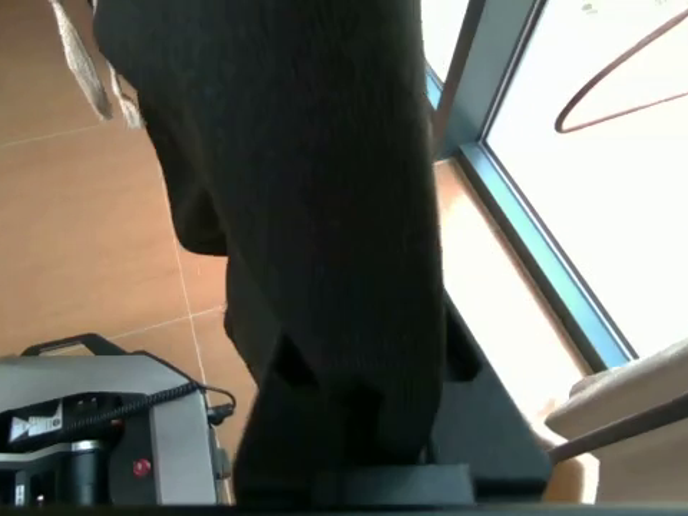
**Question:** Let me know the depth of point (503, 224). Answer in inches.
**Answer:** 53.6 in

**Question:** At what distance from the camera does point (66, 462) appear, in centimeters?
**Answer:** 78.7 cm

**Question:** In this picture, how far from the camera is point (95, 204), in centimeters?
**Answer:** 136.3 cm

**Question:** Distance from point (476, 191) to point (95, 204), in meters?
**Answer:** 1.166 m

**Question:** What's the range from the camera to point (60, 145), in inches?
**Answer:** 58.0 in

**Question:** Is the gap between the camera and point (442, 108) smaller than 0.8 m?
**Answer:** nope

